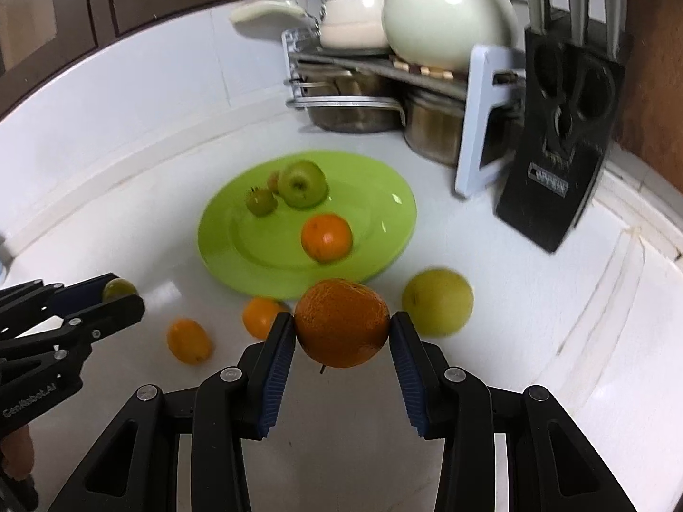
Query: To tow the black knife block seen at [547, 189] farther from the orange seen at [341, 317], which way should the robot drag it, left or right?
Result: right
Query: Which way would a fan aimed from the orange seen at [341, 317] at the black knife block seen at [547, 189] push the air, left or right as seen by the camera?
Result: right
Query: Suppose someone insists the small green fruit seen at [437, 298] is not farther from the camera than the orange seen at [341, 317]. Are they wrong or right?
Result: wrong
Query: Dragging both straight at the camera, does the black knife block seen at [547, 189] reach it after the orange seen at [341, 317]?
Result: yes
